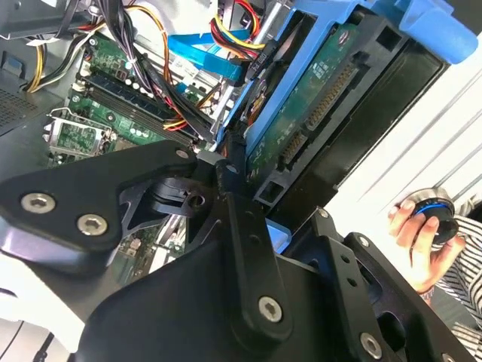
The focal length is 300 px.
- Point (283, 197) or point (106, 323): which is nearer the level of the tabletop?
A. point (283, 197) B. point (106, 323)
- A
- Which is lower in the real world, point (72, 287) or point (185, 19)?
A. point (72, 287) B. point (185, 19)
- B
